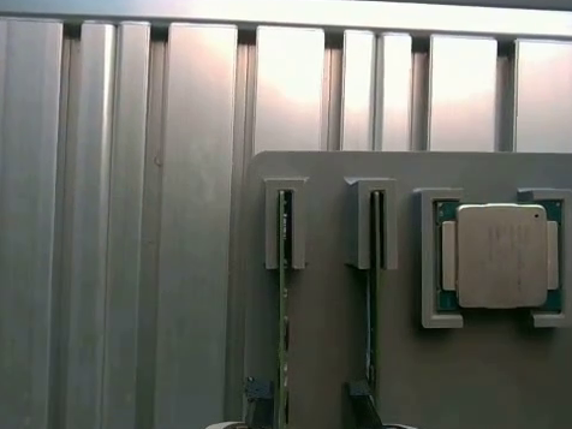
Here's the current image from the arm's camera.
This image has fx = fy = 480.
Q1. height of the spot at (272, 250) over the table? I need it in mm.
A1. 29 millimetres.

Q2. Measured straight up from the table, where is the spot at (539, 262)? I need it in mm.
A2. 22 millimetres.

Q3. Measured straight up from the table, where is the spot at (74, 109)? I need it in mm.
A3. 0 millimetres.

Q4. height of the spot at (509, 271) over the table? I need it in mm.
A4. 22 millimetres.

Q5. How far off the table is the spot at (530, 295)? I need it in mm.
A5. 22 millimetres.

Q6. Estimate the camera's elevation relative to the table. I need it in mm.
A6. 214 millimetres.

